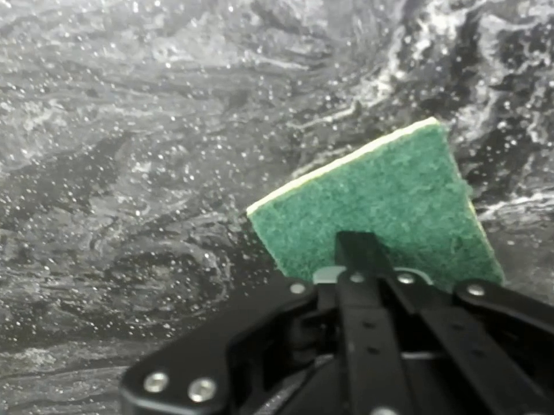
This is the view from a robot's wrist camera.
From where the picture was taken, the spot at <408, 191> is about 15.4 cm away.
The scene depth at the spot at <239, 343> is 9.7 cm.
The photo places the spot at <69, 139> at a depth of 18.8 cm.
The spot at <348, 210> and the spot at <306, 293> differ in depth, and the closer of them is the spot at <306, 293>.
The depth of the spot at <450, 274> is 16.5 cm.
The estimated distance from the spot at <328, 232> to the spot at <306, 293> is 5.3 cm.
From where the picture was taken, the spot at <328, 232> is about 16.8 cm away.
